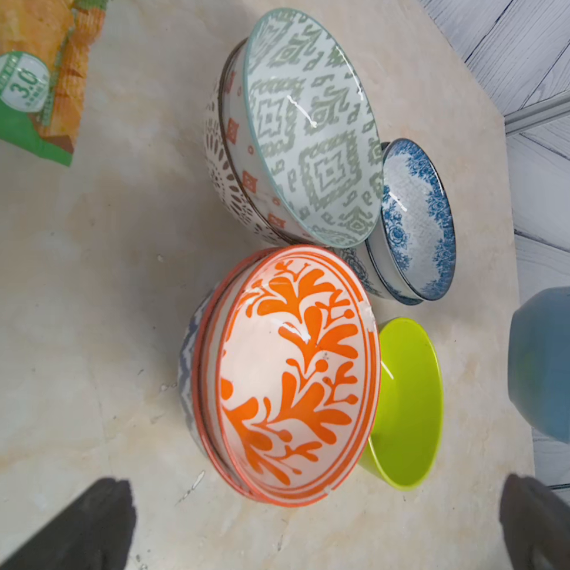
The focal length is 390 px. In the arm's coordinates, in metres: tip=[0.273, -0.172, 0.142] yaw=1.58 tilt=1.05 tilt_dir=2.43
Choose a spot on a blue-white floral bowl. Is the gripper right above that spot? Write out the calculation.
Blue-white floral bowl: pixel (417, 218)
Going straight down, the gripper lands at: (86, 429)
Offset right in the picture ≈ 0.227 m
Offset up in the picture ≈ 0.139 m
Picture right, in the arm's axes = (cos(yaw), sin(yaw)) = (cos(1.58), sin(1.58)) = (-0.009, 1.000)
Picture up, in the arm's axes = (-sin(yaw), cos(yaw)) = (-1.000, -0.009)
Move = offset right × picture right + offset up × picture up = 0.227 × (-0.009, 1.000) + 0.139 × (-1.000, -0.009) = (-0.141, 0.226) m
New position = tip + move = (0.273, -0.172) + (-0.141, 0.226) = (0.132, 0.054) m
Length of the move = √((-0.141)² + 0.226²) = 0.266 m
Lined up (within 0.02 m)? 0.266 ≥ 0.02, so no
